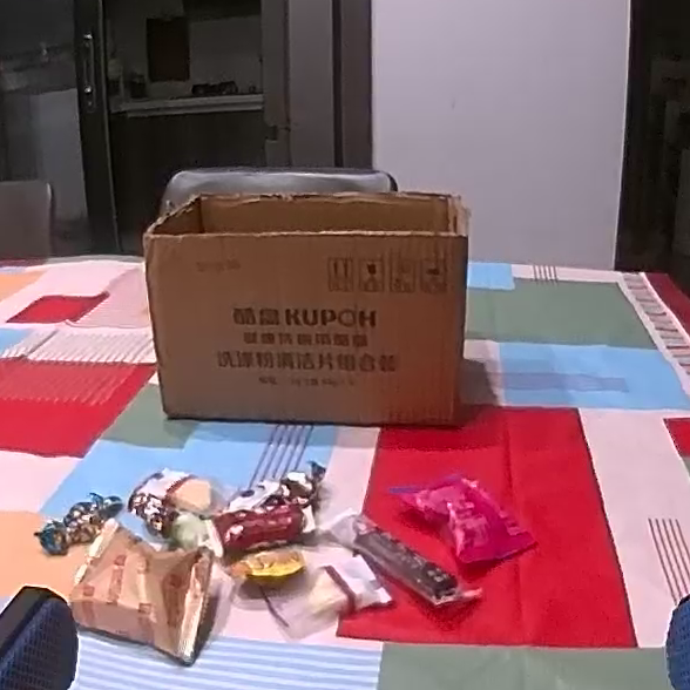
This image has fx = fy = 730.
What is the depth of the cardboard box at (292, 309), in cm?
53.3
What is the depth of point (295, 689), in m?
0.33
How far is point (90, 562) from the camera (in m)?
0.36
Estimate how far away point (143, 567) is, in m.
0.35
